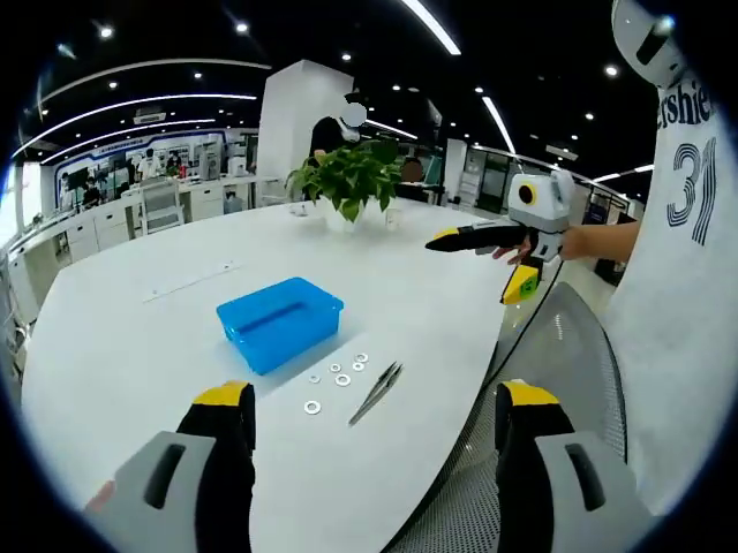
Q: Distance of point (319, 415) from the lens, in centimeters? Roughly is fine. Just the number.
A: 24
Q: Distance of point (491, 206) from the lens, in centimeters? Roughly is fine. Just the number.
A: 471
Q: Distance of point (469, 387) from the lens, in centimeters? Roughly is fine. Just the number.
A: 30
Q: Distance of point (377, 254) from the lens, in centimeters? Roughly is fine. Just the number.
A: 72
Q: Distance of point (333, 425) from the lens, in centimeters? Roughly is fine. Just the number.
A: 23
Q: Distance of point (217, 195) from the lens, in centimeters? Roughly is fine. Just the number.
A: 218
